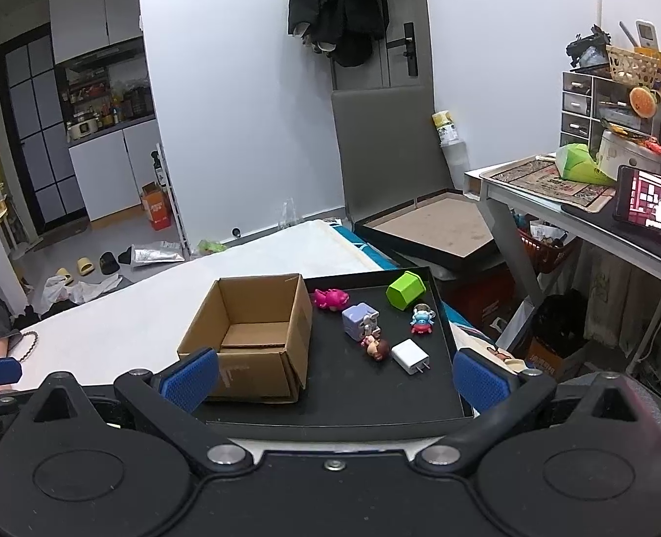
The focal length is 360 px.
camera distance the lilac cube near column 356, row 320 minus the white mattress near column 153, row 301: -20.2 cm
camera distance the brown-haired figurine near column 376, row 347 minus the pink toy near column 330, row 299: -11.4 cm
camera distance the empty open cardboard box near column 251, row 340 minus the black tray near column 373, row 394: 11.7 cm
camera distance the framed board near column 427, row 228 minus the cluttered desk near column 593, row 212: 56.2 cm
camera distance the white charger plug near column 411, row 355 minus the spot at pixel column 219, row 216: -132.3 cm
